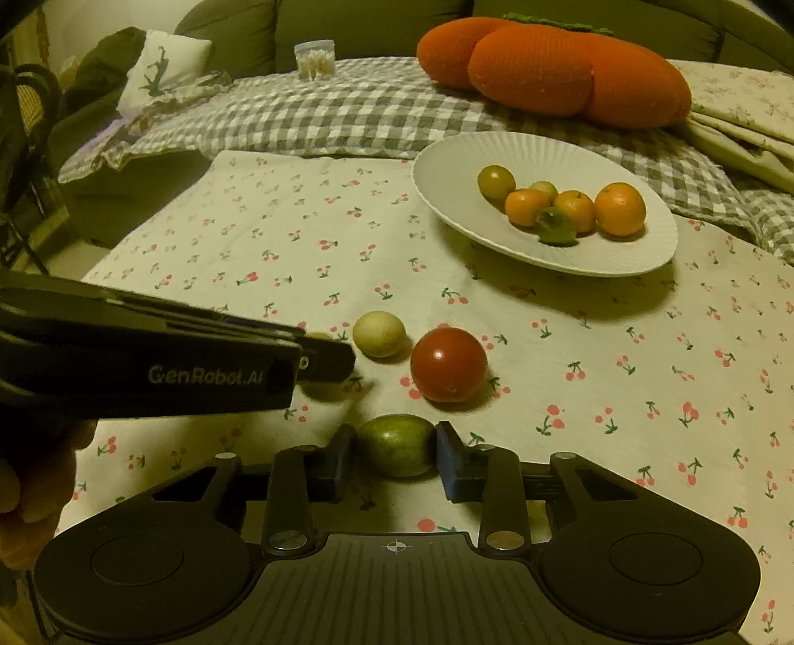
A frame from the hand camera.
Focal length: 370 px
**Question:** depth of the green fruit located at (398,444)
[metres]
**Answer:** approx. 0.124m

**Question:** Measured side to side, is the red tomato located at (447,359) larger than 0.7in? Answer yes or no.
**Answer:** yes

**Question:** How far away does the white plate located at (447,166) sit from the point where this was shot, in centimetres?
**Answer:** approx. 27.4cm

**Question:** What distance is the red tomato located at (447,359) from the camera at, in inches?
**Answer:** approx. 6.4in

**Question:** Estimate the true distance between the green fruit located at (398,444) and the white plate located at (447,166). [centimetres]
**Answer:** approx. 23.5cm

